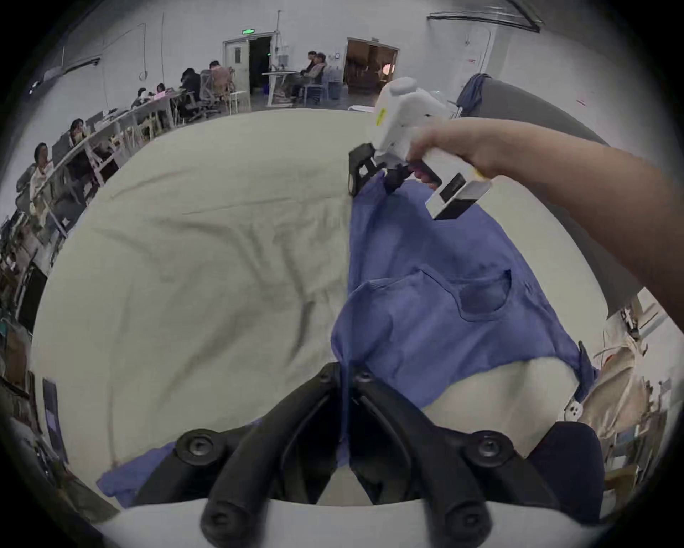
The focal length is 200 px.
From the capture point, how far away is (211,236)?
270 millimetres

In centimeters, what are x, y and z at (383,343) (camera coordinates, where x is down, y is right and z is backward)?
(7.6, 4.5, -21.2)

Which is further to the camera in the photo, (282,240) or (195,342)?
(282,240)

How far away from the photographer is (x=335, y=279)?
255 mm

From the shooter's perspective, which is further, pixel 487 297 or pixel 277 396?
pixel 487 297

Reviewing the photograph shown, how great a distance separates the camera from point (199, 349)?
0.180m

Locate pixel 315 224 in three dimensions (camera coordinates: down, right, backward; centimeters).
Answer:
(-7.8, -4.2, -30.7)

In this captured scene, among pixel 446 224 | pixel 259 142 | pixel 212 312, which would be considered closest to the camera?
pixel 212 312

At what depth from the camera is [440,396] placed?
18.8cm

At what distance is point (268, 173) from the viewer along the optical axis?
1.272ft

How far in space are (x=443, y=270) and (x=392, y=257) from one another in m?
0.083

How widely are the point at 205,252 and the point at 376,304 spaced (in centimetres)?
25.0

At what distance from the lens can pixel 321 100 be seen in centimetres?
338.2

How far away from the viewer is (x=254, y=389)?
0.169 metres

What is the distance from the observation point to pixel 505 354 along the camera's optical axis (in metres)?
0.215

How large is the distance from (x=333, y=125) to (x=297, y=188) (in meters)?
0.525

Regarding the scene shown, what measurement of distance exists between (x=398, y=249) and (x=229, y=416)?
0.975 ft

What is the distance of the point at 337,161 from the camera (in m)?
0.449

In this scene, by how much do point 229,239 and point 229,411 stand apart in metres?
0.231

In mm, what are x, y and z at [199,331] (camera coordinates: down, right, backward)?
(66, -164, -191)

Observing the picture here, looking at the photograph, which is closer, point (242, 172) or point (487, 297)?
point (487, 297)

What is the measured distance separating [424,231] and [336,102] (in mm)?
5291

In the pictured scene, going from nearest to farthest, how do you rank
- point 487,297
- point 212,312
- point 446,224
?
1. point 212,312
2. point 487,297
3. point 446,224
